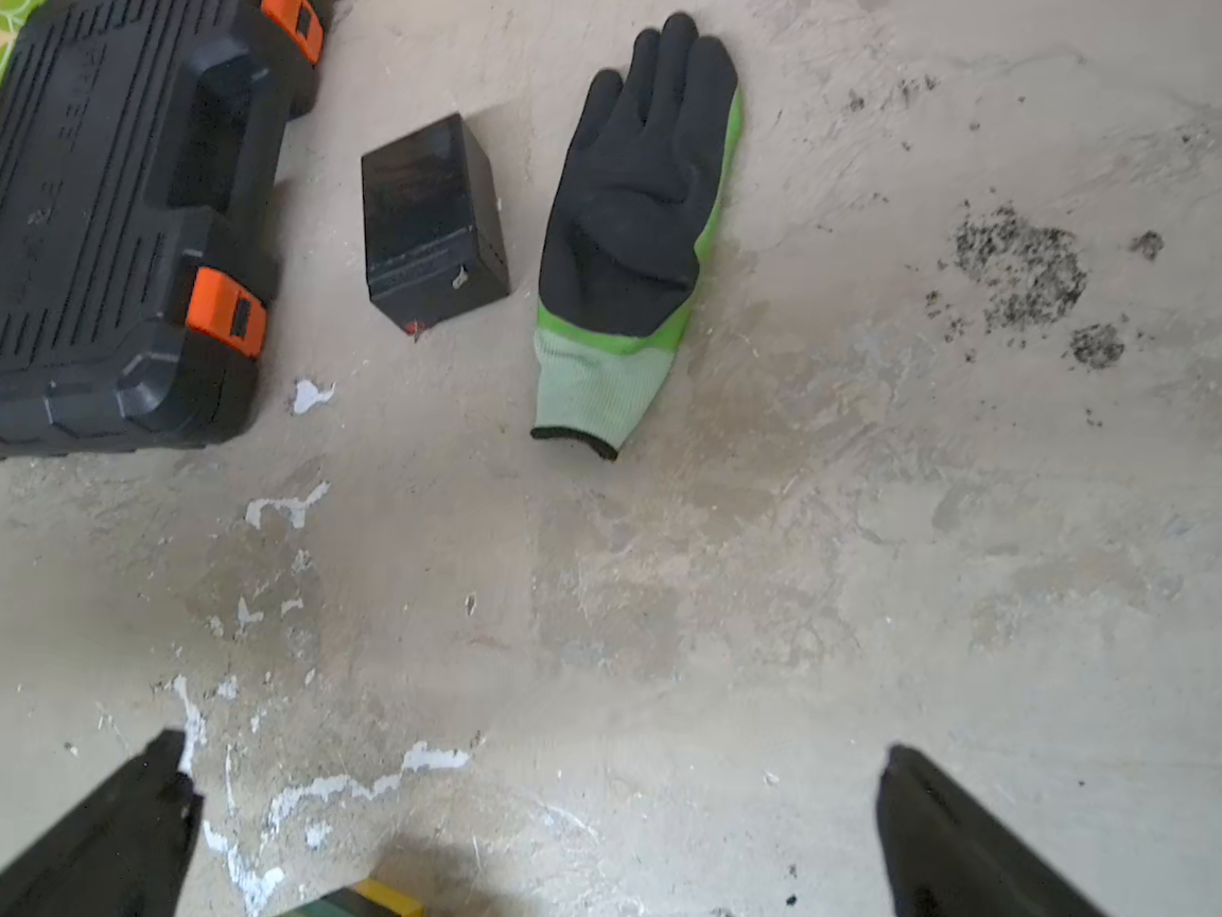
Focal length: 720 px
Distance of the small black box seen at 428,180 relative to the black case seen at 158,79, in m? Tell me briefly. -> 0.232 metres
Guess the length of the black-and-green glove seen at 661,123. Measure in m. Answer in a sentence. -> It's about 0.239 metres long.
Work out how far the small black box seen at 428,180 is from the camera's viewpoint. Measure in m. Tell me briefly. -> 0.411 metres from the camera.
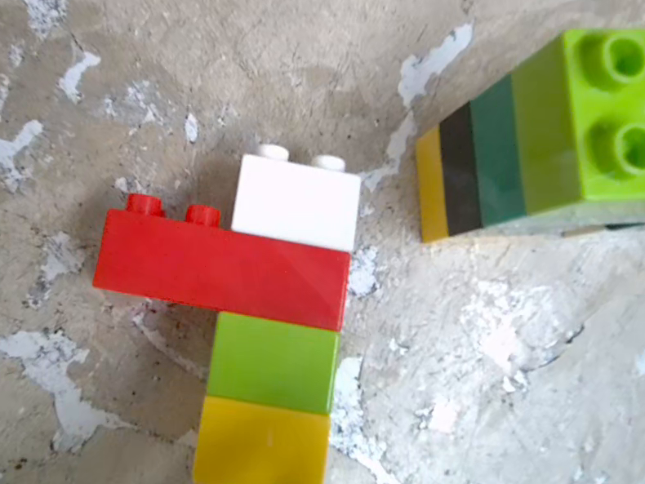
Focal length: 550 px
Guess the length of the lime brick seen at 275,361. Measure in m. Answer in a sentence. -> It's about 0.031 metres long.
Work out how far the lime brick seen at 275,361 is from the camera's viewpoint. Measure in m. Tell me briefly. -> 0.138 metres from the camera.
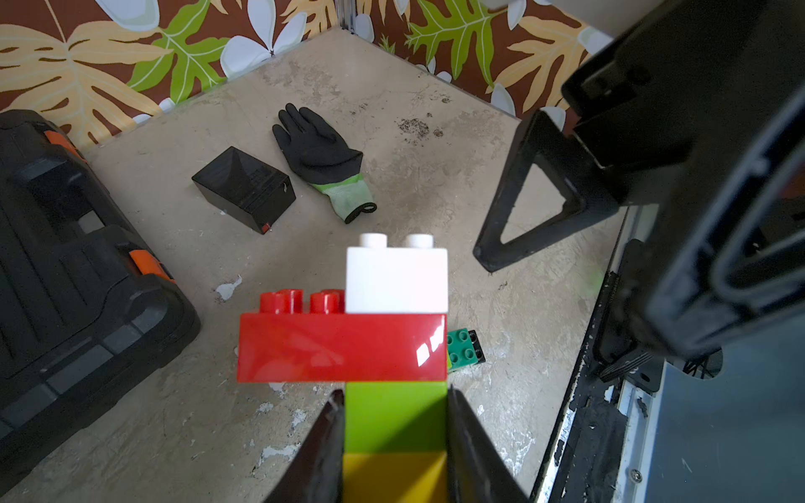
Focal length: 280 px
Work out how far the lime brick seen at 395,413 is from the camera's viewpoint. Measure in m. Tell me briefly. -> 0.085 metres from the camera.
